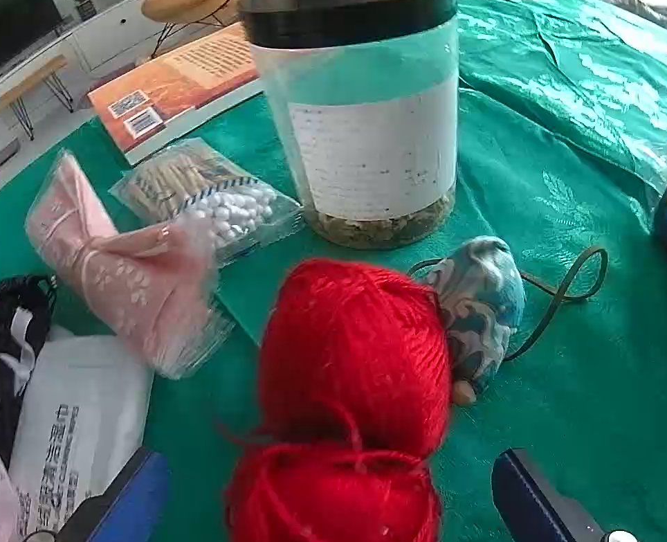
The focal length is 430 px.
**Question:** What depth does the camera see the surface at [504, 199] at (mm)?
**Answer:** About 174 mm.

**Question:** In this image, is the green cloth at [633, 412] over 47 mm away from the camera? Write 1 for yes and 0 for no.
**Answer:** 1

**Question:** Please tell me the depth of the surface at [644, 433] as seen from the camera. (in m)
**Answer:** About 0.106 m.

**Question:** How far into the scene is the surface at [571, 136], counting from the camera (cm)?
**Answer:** It's 20.0 cm away.

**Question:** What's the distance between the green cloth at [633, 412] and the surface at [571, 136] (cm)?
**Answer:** ~15.2 cm

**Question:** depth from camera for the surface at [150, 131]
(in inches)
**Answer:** Approximately 9.4 in.

